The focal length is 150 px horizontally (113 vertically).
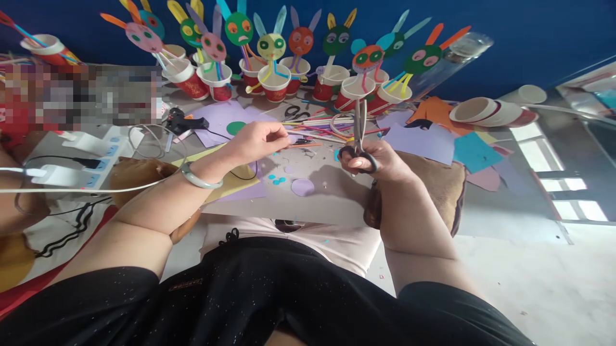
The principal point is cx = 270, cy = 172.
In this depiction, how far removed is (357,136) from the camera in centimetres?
18.9

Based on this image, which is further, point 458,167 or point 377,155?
point 458,167

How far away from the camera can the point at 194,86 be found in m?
0.358

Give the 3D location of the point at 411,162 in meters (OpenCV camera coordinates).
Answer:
(0.304, -0.029, 0.331)

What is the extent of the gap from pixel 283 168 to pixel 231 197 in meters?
0.140

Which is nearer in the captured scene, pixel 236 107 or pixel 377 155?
pixel 377 155

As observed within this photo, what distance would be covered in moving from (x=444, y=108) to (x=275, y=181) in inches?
22.48

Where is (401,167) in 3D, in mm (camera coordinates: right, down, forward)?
(186, -9, 220)

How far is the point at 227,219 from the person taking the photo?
47.2 centimetres

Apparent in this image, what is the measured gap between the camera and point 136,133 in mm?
347

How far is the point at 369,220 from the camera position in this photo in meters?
0.311

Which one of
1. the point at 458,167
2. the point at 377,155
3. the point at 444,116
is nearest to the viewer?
the point at 377,155

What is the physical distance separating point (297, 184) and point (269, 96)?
0.309 metres

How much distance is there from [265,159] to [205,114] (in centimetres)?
21.8

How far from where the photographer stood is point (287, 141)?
241 millimetres

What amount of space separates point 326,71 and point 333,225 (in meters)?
0.569

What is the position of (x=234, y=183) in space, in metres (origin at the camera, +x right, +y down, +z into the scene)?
(-0.077, 0.032, 0.327)

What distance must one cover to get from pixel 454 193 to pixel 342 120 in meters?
0.314

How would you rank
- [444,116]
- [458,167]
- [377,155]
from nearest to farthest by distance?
1. [377,155]
2. [458,167]
3. [444,116]

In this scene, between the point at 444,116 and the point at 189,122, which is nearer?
the point at 189,122

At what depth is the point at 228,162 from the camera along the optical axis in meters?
0.211

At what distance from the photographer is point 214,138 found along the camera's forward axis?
14.62 inches

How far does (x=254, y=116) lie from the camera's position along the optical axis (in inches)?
15.72
